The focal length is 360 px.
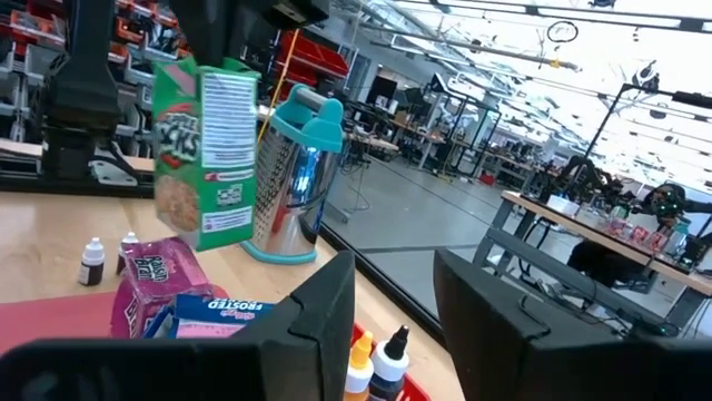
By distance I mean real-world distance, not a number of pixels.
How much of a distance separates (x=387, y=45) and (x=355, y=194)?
2.38 m

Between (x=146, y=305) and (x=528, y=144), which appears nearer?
(x=146, y=305)

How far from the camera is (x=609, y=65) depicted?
3.85 m

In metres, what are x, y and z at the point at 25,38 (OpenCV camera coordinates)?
(-1.481, -0.726, 1.572)

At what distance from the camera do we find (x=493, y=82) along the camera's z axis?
192.55 inches

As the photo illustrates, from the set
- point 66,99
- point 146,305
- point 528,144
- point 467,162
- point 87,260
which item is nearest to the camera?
point 146,305

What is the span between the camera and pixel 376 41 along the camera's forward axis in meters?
5.07

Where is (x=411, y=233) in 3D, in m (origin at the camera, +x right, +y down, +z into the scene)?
(0.526, 0.312, 3.644)

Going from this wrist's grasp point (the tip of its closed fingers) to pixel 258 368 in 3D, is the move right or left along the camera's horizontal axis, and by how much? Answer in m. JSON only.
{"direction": "left", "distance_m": 0.020}

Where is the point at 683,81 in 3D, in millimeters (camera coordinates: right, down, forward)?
(3177, -1182, 3470)

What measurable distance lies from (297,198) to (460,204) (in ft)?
15.88

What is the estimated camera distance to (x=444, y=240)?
3845mm

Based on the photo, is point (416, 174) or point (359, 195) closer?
point (359, 195)

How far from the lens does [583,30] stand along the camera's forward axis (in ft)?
12.78

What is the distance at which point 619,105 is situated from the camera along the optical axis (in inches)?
143.85

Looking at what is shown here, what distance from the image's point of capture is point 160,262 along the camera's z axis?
0.772 feet

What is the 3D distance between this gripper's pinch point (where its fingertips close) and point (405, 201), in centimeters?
469.0

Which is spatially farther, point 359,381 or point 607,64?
point 607,64

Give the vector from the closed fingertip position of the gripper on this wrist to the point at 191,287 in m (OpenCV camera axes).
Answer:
(-0.116, 0.035, 0.114)

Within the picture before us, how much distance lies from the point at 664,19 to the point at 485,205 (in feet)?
8.85

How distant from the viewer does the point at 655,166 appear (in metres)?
3.58

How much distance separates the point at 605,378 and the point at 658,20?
4838 mm

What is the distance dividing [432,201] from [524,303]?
16.826ft

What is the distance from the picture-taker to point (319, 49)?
4108 mm

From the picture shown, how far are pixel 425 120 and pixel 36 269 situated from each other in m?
5.39

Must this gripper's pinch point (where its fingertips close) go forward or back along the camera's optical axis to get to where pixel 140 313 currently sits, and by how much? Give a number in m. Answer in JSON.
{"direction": "forward", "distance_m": 0.093}

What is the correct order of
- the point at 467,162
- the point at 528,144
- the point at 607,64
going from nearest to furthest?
1. the point at 607,64
2. the point at 528,144
3. the point at 467,162
